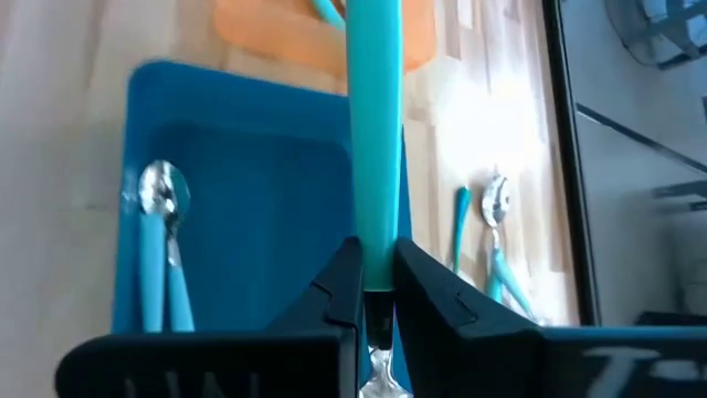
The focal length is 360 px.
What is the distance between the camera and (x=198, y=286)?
25.0 cm

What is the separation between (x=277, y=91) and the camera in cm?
24.8

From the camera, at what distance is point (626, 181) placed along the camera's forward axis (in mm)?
2378

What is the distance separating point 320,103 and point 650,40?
3.901 m

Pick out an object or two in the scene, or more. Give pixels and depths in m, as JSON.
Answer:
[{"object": "teal tray", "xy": [265, 188], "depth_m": 0.287}, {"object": "teal-handled utensil", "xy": [373, 134], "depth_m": 0.103}]

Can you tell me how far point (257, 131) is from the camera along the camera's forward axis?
29.1 centimetres

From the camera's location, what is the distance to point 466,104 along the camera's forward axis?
1.392ft

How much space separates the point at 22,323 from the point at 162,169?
0.115 meters

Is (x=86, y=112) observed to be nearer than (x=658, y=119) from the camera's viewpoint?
Yes

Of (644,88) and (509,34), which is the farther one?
(644,88)

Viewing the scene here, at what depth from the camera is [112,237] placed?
0.231 metres

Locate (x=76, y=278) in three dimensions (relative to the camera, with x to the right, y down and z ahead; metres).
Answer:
(-0.169, 0.049, 0.219)

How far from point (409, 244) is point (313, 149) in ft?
0.741

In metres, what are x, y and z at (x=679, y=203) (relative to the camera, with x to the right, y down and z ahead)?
(2.488, 0.040, 2.701)

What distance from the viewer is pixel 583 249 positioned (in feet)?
1.519

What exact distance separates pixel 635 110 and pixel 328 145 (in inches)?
125.42

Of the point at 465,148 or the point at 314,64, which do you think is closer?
the point at 314,64

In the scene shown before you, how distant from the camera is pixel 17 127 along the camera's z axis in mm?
218
